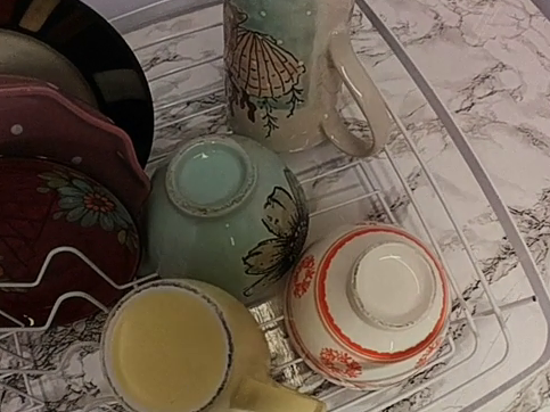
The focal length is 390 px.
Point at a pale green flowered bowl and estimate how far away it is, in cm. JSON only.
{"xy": [224, 214], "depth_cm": 20.7}
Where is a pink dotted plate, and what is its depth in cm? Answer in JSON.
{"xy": [37, 117], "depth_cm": 13.9}
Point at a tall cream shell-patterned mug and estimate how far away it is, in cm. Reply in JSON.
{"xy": [281, 66], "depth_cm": 20.5}
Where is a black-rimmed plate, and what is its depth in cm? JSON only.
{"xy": [71, 38], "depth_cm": 14.5}
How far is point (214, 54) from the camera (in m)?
0.340
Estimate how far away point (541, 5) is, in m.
0.453
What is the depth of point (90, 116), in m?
0.150
